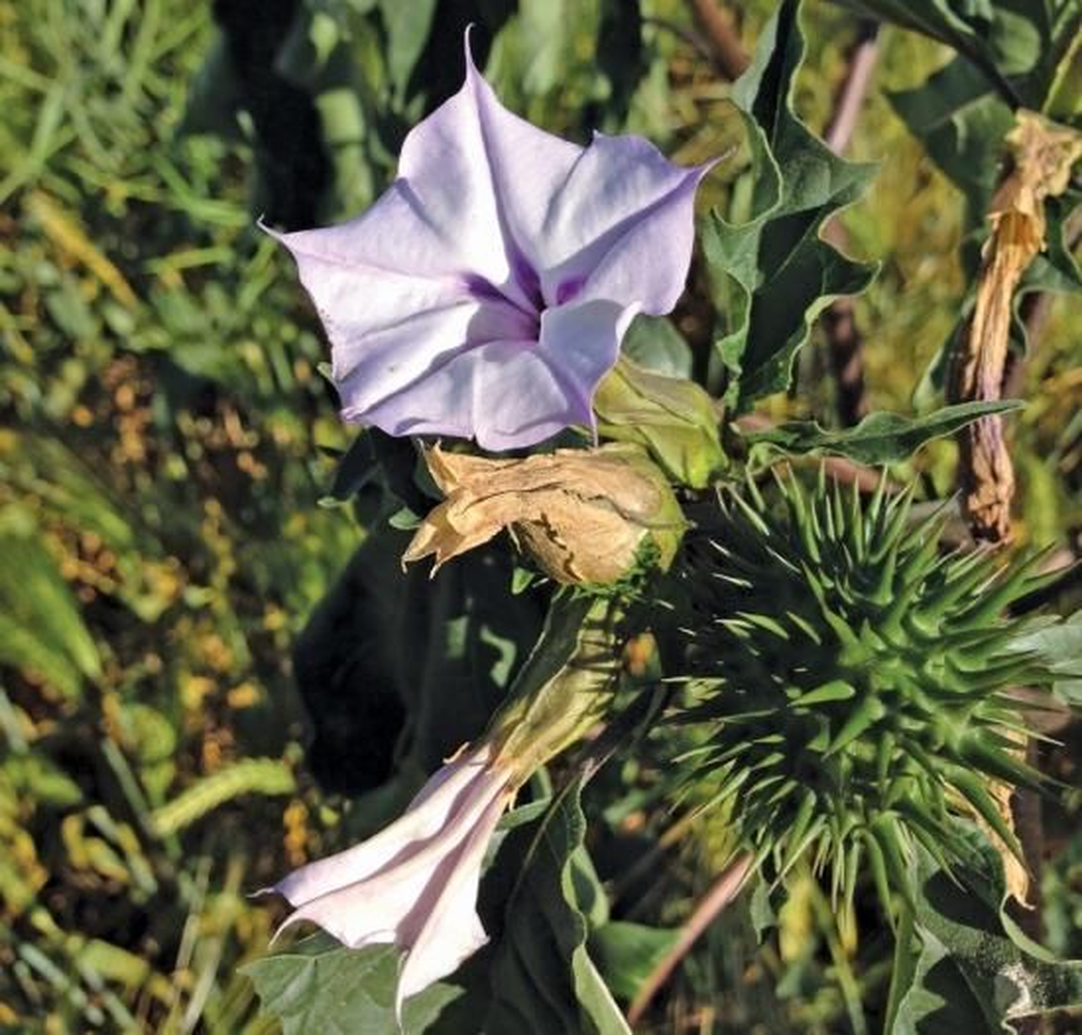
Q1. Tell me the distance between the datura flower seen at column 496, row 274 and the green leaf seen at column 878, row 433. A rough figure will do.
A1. 60 mm

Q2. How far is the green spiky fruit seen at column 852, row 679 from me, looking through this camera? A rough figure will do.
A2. 296 mm

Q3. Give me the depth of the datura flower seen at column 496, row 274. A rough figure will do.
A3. 295 mm

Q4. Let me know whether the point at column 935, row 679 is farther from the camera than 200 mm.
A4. yes

